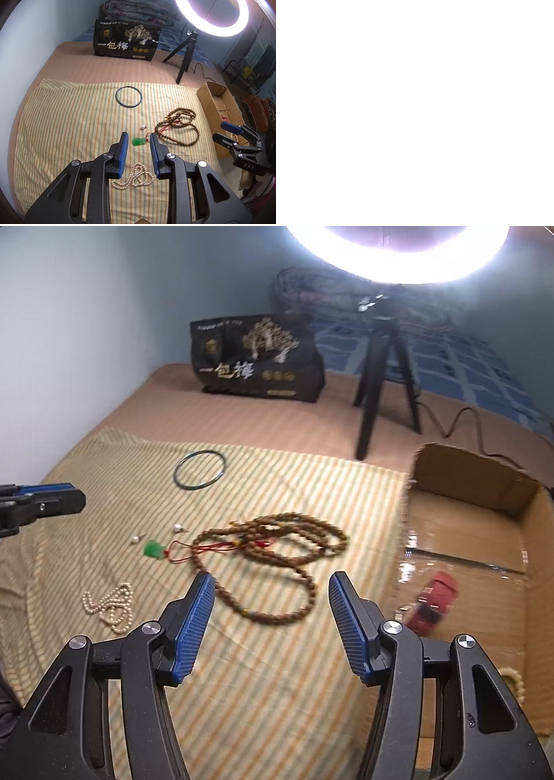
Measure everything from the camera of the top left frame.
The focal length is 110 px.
Input: the depth at the black tripod near (184, 60)? Give it in inches.
Output: 12.5in from the camera.
Input: Range to the small pearl earring near (143, 126)? Give it in inches.
Output: That's 9.3in.
Input: Which has more distance from the camera: the green pendant near (138, 141) or the spot at (98, 98)?
Output: It's the spot at (98, 98).
